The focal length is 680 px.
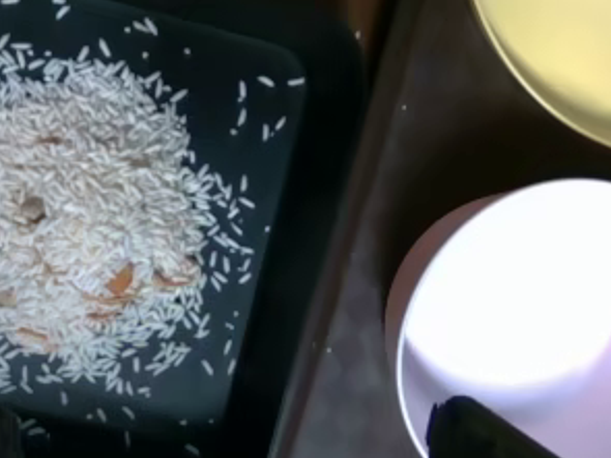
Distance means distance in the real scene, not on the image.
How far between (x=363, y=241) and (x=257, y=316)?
5.1 cm

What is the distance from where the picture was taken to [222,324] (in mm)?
262

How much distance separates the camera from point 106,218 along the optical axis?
9.19 inches

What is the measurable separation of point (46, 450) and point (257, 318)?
0.095 meters

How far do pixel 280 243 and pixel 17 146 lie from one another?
10.3 cm

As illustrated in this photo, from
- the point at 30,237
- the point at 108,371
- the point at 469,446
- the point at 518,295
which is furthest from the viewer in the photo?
the point at 518,295

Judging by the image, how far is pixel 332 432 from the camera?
11.07 inches

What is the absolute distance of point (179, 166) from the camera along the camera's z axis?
24.5 cm

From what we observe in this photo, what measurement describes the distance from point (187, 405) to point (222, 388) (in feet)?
0.050

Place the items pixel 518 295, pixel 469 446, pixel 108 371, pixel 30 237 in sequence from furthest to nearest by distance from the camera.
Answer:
pixel 518 295
pixel 108 371
pixel 30 237
pixel 469 446

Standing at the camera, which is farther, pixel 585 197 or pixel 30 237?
pixel 585 197

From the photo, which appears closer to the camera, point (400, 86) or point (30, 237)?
point (30, 237)

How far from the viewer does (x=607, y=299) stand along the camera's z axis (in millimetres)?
292

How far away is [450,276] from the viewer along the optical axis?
276 millimetres

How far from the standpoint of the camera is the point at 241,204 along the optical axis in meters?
0.256

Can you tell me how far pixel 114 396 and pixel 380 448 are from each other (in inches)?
4.37

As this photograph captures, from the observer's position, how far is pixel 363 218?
10.55 inches

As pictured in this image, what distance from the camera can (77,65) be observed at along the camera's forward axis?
23.1cm

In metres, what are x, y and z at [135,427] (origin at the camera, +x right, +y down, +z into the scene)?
(-0.067, 0.078, 0.262)

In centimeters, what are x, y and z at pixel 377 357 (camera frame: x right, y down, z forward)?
(2.8, 5.2, 28.0)

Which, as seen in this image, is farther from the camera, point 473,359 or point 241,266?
point 473,359

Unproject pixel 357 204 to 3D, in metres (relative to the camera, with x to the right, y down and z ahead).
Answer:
(0.019, -0.010, 0.266)

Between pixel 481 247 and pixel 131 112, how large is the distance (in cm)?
14.5
